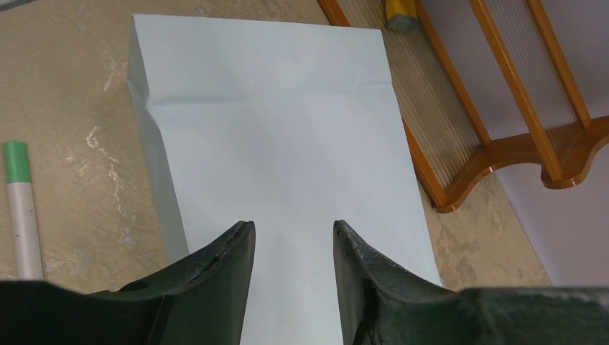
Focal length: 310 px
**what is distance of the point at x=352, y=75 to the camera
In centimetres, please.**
About 26.7 centimetres

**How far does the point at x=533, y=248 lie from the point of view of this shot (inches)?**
About 24.8 inches

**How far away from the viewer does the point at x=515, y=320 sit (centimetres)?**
About 3.1 centimetres

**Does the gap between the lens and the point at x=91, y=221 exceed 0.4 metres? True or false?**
False

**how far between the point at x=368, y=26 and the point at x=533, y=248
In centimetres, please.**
About 55.7 centimetres

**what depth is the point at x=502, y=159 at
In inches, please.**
About 18.4 inches

